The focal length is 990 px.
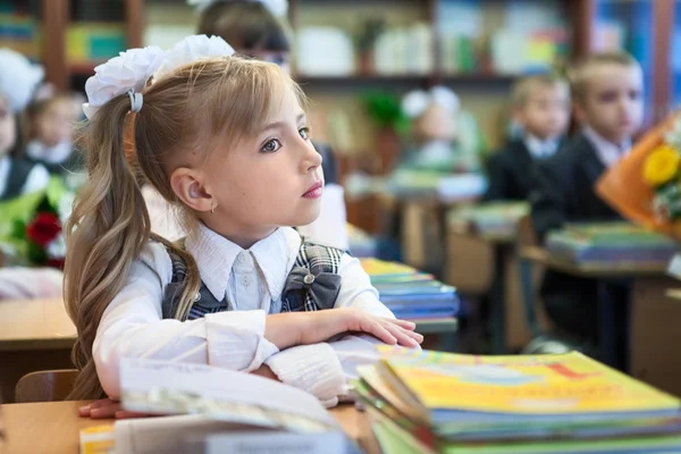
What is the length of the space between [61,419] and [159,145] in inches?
19.3

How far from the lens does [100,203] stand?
4.73ft

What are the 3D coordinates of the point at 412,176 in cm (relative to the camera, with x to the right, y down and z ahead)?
(45, -31, 612)

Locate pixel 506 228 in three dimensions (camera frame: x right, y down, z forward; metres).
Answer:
(0.74, 0.01, 4.40)

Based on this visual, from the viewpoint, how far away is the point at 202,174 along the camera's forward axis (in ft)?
4.85

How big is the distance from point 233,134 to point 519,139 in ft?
14.3

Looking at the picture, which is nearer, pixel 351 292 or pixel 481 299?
pixel 351 292

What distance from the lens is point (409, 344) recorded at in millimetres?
1250

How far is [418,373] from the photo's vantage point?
37.0 inches

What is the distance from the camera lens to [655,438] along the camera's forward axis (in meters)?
0.84

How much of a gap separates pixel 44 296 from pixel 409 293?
96 cm

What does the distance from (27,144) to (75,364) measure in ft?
14.1

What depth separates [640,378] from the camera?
10.4 ft

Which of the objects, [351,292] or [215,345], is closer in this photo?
[215,345]

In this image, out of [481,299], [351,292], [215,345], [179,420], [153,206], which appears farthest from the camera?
[481,299]

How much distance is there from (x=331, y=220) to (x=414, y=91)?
506 centimetres

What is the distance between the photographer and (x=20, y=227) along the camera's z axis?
2.54m

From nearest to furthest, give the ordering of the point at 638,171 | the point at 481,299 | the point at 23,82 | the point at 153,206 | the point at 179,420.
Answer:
the point at 179,420 < the point at 153,206 < the point at 638,171 < the point at 23,82 < the point at 481,299

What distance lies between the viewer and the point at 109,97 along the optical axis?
4.83 ft

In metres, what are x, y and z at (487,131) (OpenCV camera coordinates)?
(1.12, -0.73, 7.57)

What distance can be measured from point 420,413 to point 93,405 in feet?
1.68

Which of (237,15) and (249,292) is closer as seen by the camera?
(249,292)

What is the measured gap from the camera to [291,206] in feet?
4.67
